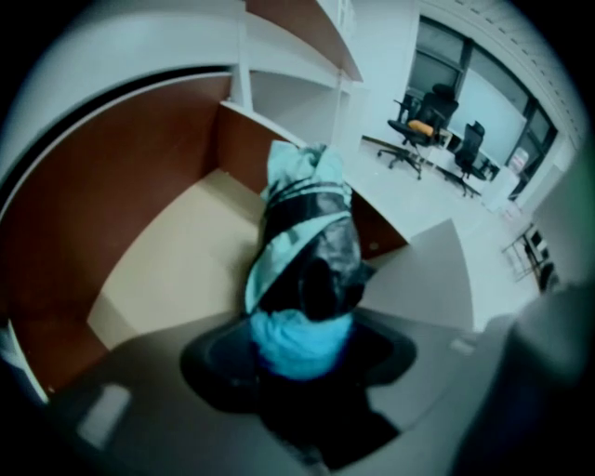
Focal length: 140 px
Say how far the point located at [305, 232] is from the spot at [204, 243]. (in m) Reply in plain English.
approx 0.130 m
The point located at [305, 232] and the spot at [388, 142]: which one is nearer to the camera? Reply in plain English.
The point located at [305, 232] is the nearer one.
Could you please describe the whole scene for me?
This is a tilted, fisheye view of an office-like room. In the middle is a bundled teal and black item, in front of an open compartment with reddish-brown sides and a pale base. Dark office chairs, a white board and windows are visible in the background.
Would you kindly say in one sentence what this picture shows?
A wide-angle wrist camera view shows a teal and black bundle in front of an open brown-sided compartment, with office chairs in the background.
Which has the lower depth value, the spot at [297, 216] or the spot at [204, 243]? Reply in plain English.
The spot at [297, 216] is nearer.
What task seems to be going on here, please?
Apparently handling a teal and black bundle
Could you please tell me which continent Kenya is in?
Kenya is in Africa.
